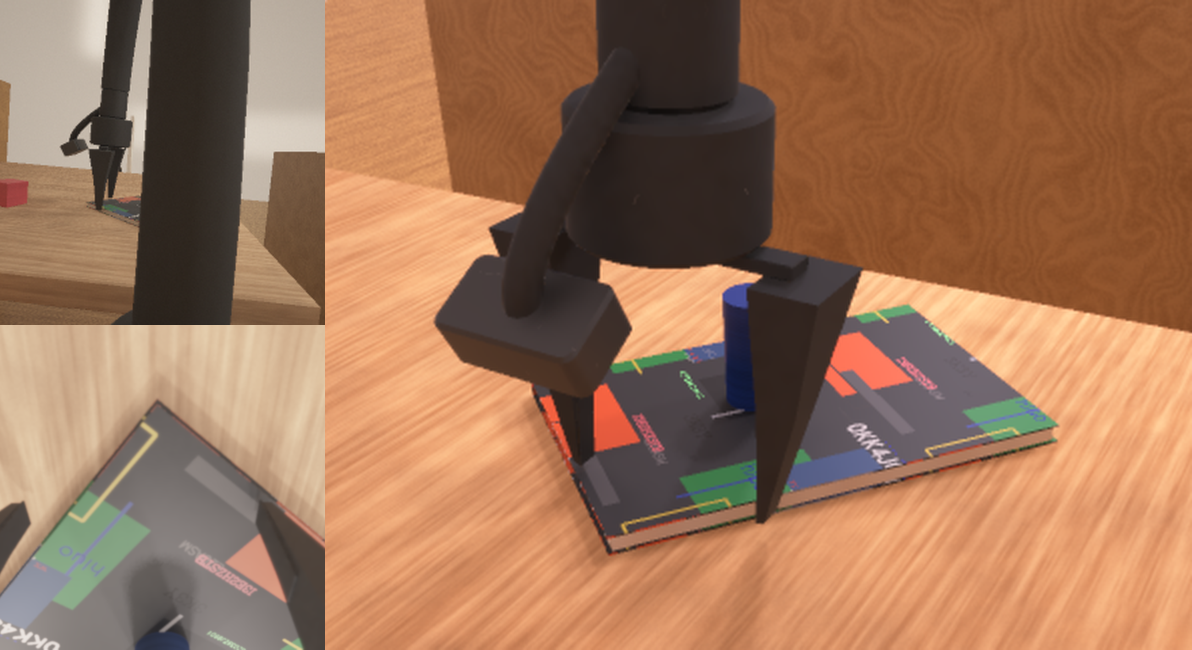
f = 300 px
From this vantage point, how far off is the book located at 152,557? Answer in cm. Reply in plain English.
Estimated at 12.4 cm.
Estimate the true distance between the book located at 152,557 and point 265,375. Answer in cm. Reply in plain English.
I get 8.1 cm.
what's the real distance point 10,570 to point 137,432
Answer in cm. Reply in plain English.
Best guess: 9.2 cm.
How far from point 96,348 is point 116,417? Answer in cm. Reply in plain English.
2.2 cm
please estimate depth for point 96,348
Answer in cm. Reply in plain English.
9.4 cm or so.
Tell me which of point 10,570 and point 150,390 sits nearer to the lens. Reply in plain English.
Point 150,390 sits closer.
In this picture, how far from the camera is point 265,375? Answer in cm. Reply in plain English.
I'd say 9.9 cm.
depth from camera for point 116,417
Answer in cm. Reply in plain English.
That's 10.5 cm.
